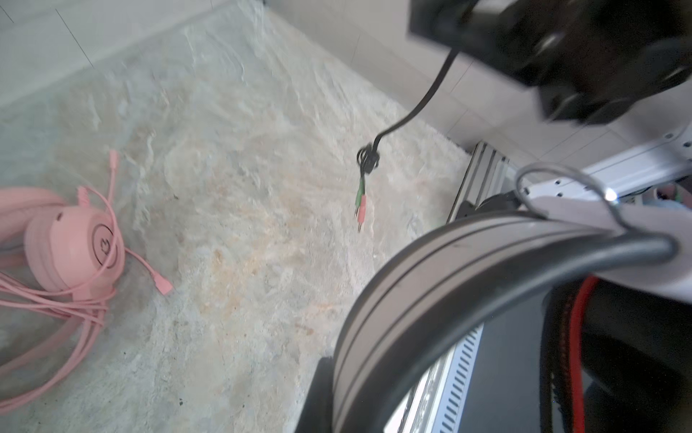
Q: I need to know which of the spot at <289, 225> and the spot at <314, 347> is farther from the camera. Answer in a sentence.
A: The spot at <289, 225> is further.
Q: How far does the spot at <312, 324> lie from the point of view of this shot? Answer in a sentence.
A: It's roughly 38.0 cm from the lens.
Q: Tell me whether the spot at <495, 267> is closer to the camera than the spot at <73, 87>.
A: Yes
